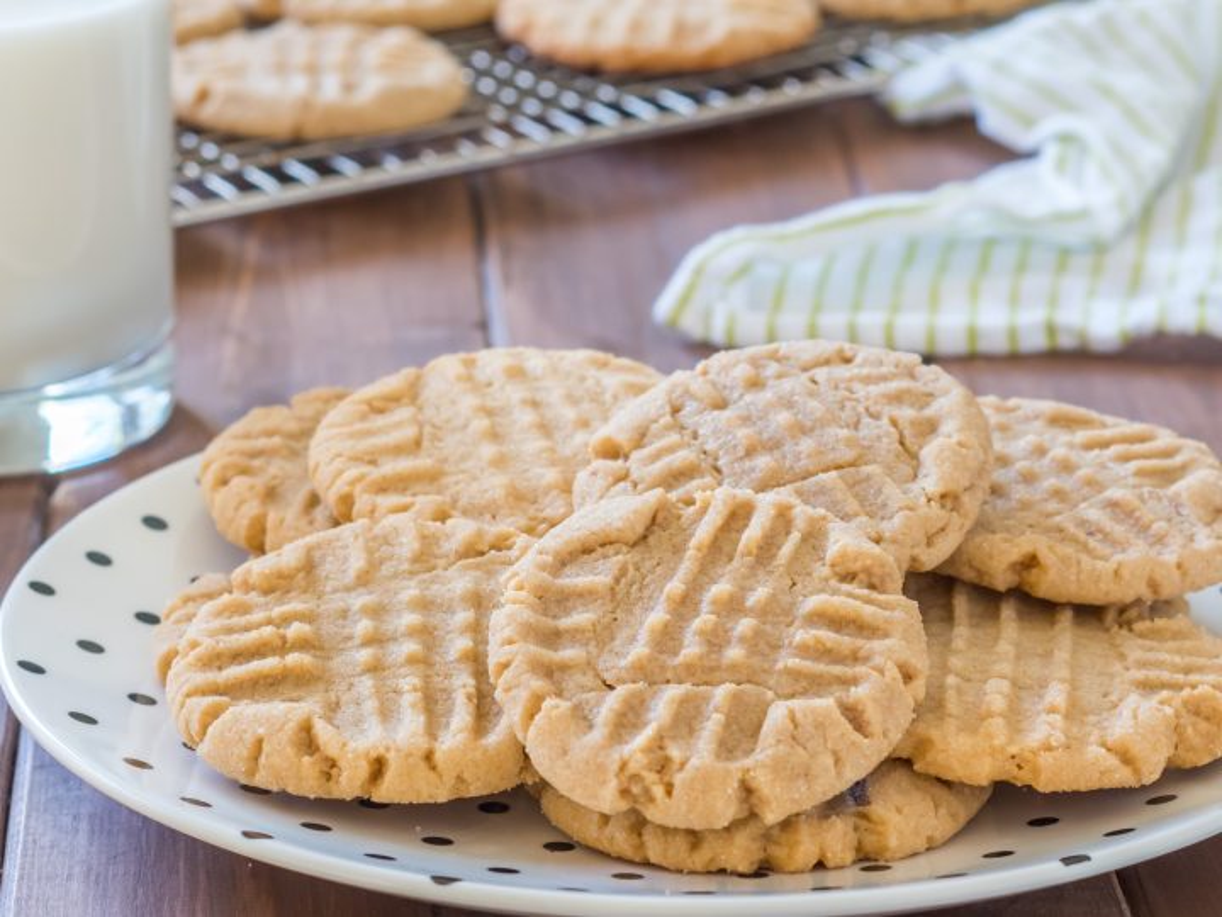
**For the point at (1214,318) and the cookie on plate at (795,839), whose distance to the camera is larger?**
The point at (1214,318).

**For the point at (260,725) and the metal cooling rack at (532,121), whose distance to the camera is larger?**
The metal cooling rack at (532,121).

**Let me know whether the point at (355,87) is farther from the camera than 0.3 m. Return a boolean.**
true

